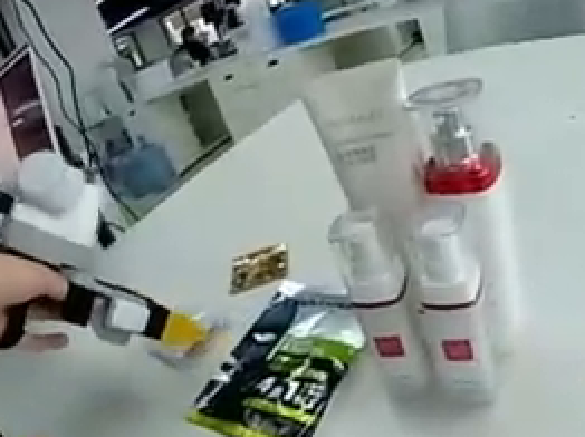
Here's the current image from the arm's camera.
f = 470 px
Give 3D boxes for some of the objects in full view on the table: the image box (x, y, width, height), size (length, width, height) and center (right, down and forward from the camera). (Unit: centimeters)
- white red pump bottle: [413, 205, 85, 199]; [3.3, 2.7, 11.8]; [8.2, 5.7, 22.0] cm

